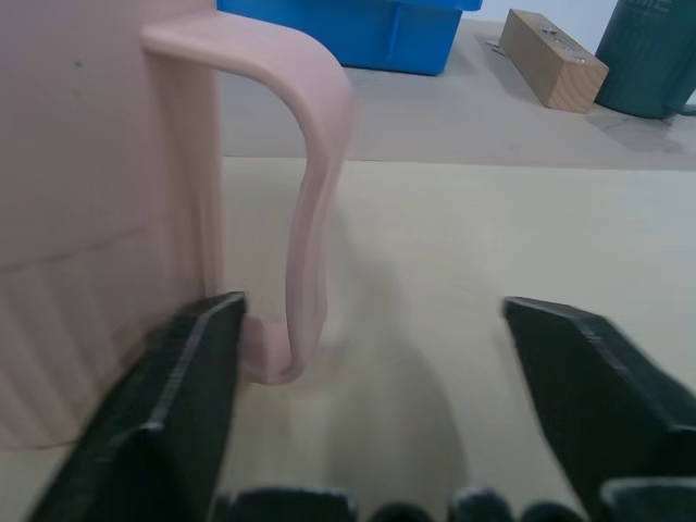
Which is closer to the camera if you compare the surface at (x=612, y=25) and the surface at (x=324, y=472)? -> The surface at (x=324, y=472).
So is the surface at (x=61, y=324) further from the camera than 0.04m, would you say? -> Yes.
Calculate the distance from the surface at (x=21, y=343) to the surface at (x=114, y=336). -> 0.014m.
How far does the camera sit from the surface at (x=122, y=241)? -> 0.071m.
